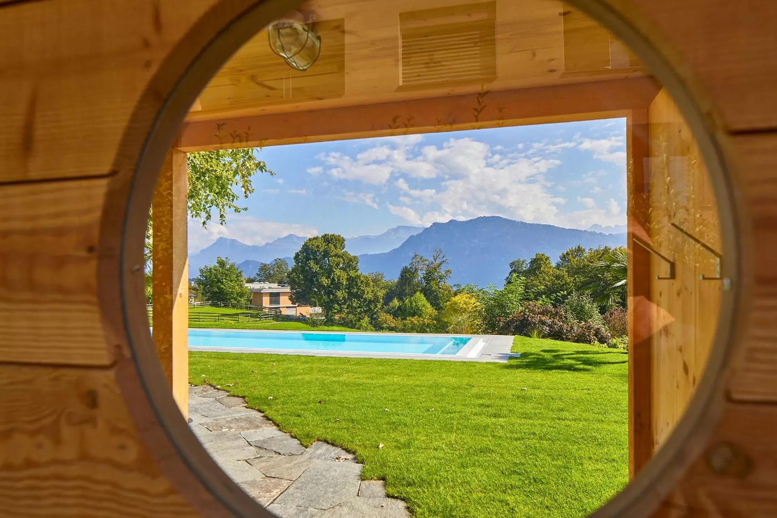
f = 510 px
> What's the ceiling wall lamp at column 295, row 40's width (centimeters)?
20.1 centimeters
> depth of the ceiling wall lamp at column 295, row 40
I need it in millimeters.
2006 millimeters
